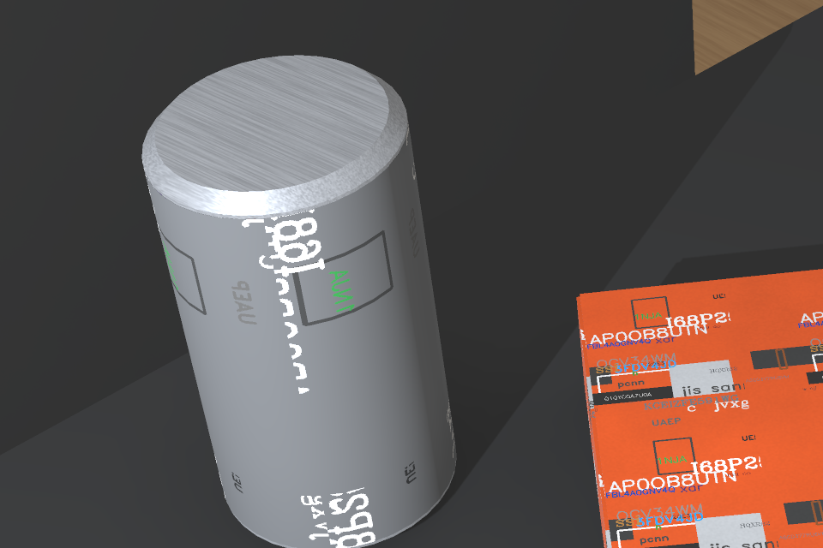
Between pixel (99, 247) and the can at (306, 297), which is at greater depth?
Pixel (99, 247).
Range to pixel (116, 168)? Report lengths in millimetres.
1008 millimetres.
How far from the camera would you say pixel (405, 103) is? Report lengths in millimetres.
1104 millimetres.
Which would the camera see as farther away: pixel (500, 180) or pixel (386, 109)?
Pixel (500, 180).
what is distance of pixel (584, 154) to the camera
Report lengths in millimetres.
690 millimetres.
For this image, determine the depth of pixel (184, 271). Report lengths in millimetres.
510 millimetres.
